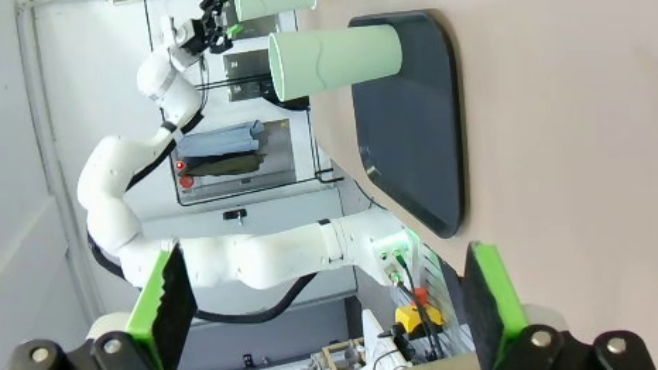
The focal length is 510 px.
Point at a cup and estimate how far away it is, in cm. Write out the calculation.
Position in the image: (311, 62)
Endpoints: (330, 30), (341, 86)
Apparent span = sqrt((341 - 330)^2 + (86 - 30)^2) = 57 px
True span ≈ 7.1 cm
Depth = focal length * true span / apparent span = 510 * 7.1 / 57 = 63.5 cm
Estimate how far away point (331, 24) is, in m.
0.940
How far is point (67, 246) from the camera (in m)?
3.991
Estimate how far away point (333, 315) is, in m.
5.163
